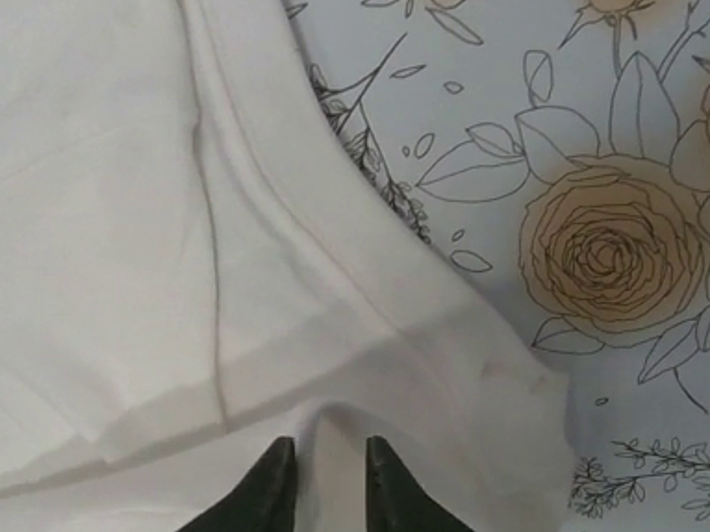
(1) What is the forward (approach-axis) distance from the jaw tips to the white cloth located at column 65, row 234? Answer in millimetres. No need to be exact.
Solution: Approximately 92mm.
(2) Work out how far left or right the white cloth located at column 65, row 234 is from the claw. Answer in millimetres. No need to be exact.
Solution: 83mm to the left.
